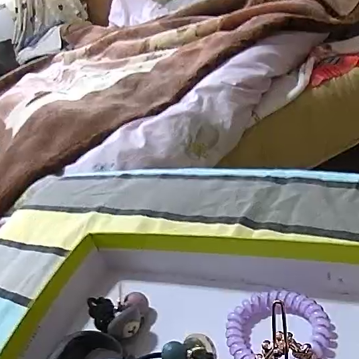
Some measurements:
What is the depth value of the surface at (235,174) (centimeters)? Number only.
33.1
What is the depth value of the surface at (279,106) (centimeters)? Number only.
75.4
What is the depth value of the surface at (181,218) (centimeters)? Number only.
30.3
